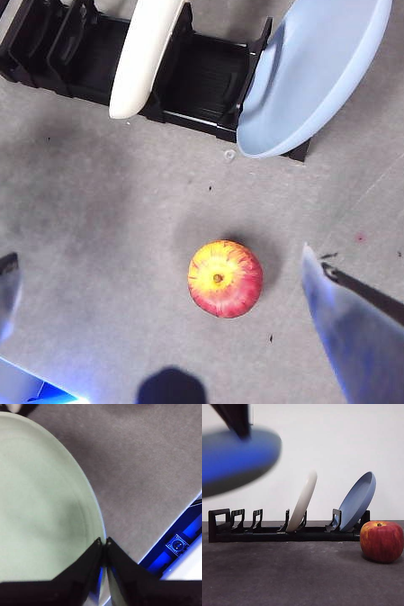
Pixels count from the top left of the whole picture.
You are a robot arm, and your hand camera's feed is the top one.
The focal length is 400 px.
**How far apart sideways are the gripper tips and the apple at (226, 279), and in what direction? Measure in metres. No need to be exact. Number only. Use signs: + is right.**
0.06

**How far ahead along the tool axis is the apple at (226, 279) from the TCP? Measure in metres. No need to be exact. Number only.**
0.19

